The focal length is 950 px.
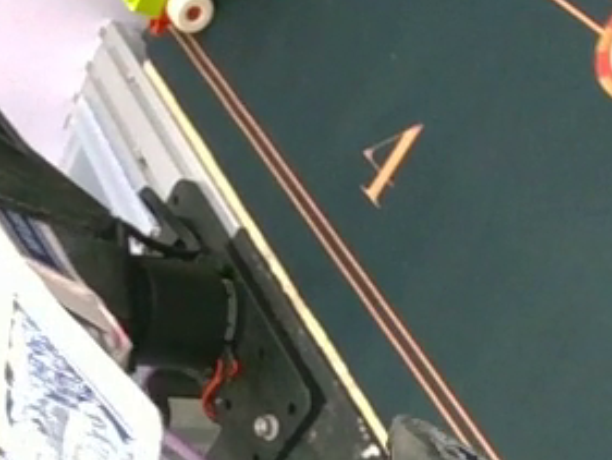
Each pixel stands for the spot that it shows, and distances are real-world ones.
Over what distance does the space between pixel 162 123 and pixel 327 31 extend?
6.72 inches

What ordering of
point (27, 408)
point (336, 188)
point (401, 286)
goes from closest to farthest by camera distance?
1. point (27, 408)
2. point (401, 286)
3. point (336, 188)

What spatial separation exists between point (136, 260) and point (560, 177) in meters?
0.224

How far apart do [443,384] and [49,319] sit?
0.946ft

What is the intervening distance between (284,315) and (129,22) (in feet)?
1.046

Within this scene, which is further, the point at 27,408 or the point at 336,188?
the point at 336,188

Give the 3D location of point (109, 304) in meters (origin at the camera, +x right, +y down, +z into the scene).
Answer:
(-0.099, 0.037, 0.466)

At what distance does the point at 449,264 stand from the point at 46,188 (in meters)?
0.252

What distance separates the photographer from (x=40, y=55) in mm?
731

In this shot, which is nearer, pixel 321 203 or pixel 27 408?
pixel 27 408

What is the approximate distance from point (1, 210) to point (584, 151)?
249 mm

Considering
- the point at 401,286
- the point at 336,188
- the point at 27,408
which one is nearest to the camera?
the point at 27,408

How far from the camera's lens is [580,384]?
37.1 centimetres

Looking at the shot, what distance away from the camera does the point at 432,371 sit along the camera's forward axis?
0.430m

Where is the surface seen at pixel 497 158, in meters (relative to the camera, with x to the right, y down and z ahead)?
(0.079, -0.029, 0.419)

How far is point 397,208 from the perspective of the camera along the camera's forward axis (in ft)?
1.518

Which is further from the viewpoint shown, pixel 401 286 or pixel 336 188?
pixel 336 188

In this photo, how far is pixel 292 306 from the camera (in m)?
0.515

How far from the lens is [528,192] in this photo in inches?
15.91

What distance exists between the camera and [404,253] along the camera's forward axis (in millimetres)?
455

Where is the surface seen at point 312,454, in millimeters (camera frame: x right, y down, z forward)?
(2, 114, 480)

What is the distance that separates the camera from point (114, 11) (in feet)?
2.414

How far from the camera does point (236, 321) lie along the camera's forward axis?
1.746 feet
